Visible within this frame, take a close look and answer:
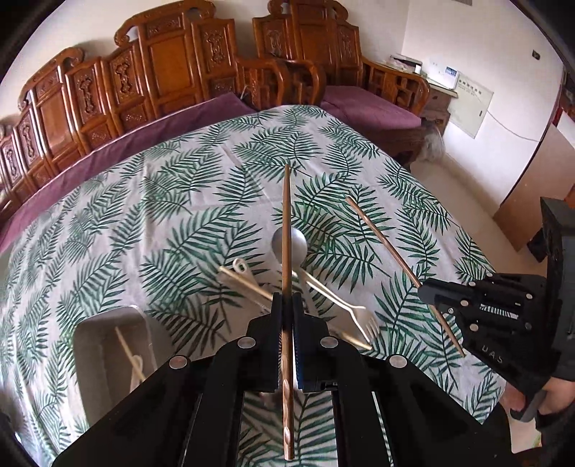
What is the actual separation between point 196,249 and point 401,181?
38.2cm

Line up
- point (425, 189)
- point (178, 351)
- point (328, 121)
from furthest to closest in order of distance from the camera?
point (328, 121)
point (425, 189)
point (178, 351)

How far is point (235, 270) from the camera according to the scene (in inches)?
9.96

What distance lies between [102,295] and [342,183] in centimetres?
42.4

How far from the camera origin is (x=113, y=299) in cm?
23.1

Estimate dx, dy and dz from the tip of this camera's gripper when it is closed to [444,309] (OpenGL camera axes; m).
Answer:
(0.132, -0.019, -0.015)

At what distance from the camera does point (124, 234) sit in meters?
0.294

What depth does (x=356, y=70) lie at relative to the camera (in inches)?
41.82

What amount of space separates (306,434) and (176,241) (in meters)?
0.292

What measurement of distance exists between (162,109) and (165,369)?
47.42 inches

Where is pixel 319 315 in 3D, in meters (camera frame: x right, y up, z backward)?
(0.036, -0.079, -0.236)

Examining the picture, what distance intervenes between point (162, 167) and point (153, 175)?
27 millimetres

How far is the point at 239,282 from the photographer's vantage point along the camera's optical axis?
0.812 ft

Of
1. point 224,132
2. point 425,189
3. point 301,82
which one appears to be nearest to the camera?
point 425,189

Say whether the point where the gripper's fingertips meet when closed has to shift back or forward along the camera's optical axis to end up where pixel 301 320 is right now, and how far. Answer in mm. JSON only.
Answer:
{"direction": "back", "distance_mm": 35}

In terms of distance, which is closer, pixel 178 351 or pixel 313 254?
pixel 178 351

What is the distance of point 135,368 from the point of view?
17.8cm

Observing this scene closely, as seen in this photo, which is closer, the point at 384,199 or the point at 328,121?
the point at 384,199

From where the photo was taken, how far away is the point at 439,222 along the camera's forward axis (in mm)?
322

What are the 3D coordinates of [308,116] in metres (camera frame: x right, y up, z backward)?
(0.056, 0.343, -0.523)

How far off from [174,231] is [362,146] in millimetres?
418

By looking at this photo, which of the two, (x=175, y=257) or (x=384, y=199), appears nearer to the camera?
(x=175, y=257)

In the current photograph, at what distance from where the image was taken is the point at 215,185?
0.353 metres

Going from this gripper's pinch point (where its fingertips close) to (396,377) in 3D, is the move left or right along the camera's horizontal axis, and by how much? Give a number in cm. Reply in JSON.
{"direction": "right", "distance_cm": 3.7}

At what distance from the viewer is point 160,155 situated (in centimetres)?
42.1

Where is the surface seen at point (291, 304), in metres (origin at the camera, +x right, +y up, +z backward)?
(0.002, -0.032, -0.117)

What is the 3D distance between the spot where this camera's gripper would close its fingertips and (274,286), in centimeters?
12.7
